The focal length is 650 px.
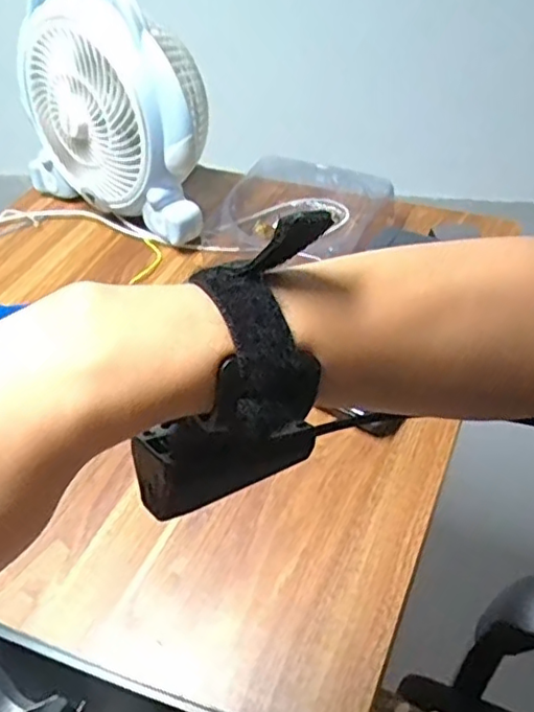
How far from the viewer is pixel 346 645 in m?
0.406

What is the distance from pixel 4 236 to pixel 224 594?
0.537 metres

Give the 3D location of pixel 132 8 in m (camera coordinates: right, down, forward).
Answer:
(-0.127, -0.329, 0.621)

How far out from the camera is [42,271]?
2.368 feet

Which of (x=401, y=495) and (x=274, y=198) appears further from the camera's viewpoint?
(x=274, y=198)

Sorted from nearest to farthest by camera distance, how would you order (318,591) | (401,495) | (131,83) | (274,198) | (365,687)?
1. (365,687)
2. (318,591)
3. (401,495)
4. (131,83)
5. (274,198)

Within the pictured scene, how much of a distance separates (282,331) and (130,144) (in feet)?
1.775

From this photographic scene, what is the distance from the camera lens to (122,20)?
0.629 meters

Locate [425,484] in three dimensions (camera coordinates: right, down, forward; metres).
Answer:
(0.119, 0.096, 0.483)

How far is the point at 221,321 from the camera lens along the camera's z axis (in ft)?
0.688

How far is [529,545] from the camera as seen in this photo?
4.564 feet

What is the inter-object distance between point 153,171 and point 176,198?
0.037 m

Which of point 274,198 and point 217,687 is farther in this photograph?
point 274,198

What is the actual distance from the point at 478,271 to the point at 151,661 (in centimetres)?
31.6

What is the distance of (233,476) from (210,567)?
22.9 centimetres

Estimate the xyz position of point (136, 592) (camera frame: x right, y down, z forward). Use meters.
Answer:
(-0.088, 0.159, 0.440)

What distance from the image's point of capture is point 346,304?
0.225m

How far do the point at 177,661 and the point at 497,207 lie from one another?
194.5 centimetres

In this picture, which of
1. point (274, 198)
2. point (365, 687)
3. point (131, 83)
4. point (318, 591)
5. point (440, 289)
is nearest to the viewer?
point (440, 289)

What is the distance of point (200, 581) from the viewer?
445 millimetres

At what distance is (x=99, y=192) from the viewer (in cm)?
75.0

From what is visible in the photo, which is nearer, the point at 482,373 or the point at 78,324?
the point at 78,324

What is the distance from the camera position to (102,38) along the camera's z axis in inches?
25.45
